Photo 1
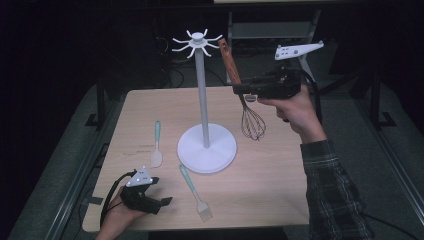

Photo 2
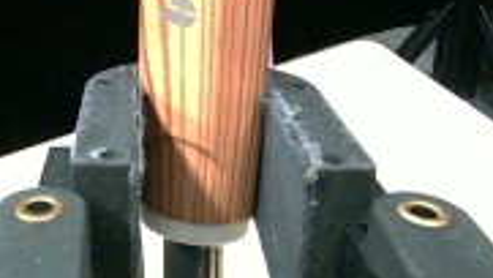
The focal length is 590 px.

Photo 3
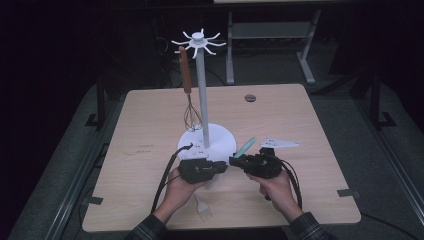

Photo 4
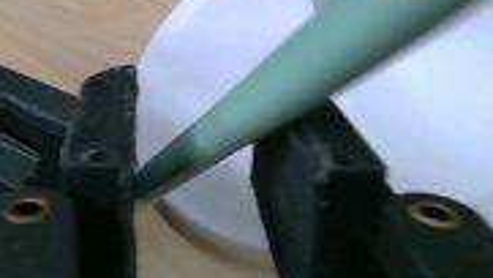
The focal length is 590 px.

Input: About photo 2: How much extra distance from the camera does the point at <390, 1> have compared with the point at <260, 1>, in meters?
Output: around 1.501 m
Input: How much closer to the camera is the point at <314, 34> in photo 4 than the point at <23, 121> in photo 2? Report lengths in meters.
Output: 1.231 m
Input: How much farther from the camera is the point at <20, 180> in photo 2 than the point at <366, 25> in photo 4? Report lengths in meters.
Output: 0.500 m
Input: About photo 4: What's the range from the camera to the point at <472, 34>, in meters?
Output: around 0.243 m
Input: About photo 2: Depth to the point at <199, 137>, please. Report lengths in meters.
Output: around 0.091 m
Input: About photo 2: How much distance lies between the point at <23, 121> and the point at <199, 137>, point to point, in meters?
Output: around 1.311 m
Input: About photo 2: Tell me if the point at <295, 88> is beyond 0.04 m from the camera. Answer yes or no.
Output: yes
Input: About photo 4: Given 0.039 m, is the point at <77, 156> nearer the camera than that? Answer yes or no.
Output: no
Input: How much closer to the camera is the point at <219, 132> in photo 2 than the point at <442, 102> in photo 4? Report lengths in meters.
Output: 0.135 m
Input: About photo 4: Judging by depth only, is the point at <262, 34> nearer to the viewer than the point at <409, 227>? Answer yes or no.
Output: no
